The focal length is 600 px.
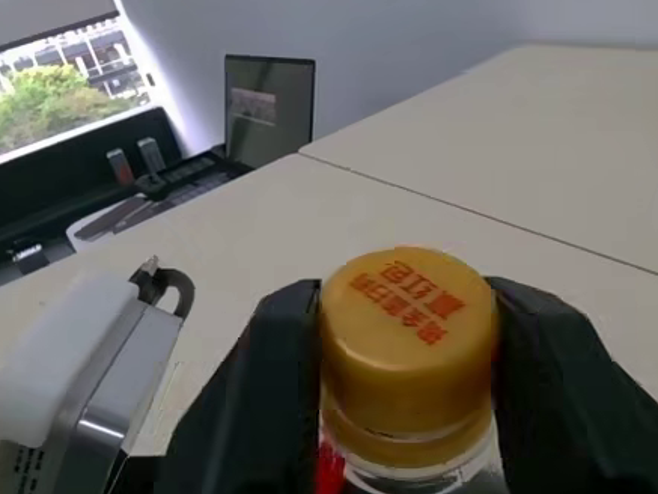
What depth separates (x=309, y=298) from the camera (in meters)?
0.091

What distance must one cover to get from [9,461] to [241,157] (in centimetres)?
88.3

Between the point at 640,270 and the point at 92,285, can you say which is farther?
the point at 640,270

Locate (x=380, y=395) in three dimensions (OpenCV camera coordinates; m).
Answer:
(0.007, 0.020, 0.081)

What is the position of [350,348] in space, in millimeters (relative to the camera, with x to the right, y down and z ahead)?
(3, 14, 82)

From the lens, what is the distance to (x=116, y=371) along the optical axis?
10.1cm

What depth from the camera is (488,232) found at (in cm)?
41.7

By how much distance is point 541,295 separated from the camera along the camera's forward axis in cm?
8.8

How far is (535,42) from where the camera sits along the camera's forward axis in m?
0.808

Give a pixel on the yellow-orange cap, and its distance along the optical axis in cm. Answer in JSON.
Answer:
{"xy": [405, 332], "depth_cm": 8.2}

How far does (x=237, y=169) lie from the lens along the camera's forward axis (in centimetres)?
95.5

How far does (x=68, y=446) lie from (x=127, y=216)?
0.918 metres

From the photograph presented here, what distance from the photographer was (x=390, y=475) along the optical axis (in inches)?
3.61

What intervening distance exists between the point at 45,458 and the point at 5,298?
21.63 inches

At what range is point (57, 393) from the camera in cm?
9.2

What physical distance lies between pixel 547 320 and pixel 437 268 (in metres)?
0.020

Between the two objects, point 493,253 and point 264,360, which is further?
point 493,253

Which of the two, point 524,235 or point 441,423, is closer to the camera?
point 441,423
